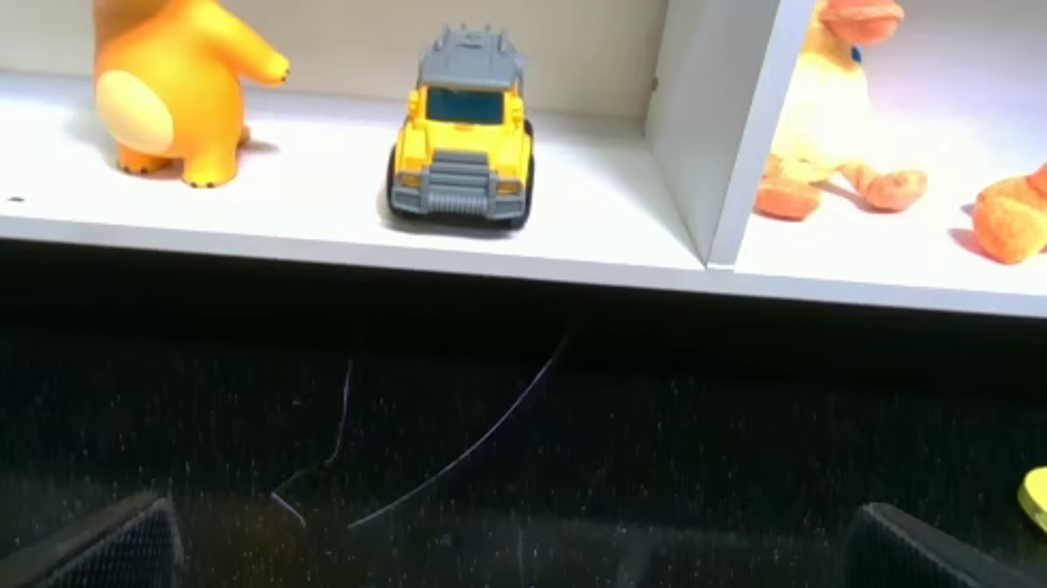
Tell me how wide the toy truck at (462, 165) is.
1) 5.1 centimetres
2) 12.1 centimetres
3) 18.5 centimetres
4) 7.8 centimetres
1
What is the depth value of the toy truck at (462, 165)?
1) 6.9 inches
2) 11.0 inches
2
